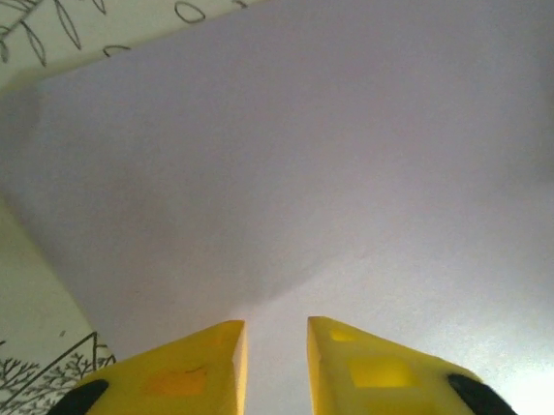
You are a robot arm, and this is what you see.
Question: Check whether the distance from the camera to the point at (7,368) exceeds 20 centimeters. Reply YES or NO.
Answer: NO

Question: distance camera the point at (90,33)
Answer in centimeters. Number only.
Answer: 6.9

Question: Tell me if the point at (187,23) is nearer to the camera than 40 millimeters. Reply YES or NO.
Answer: NO

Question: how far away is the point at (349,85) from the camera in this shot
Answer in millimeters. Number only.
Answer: 94

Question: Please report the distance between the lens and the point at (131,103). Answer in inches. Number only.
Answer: 3.0

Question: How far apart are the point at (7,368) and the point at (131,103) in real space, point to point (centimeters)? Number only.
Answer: 6.4

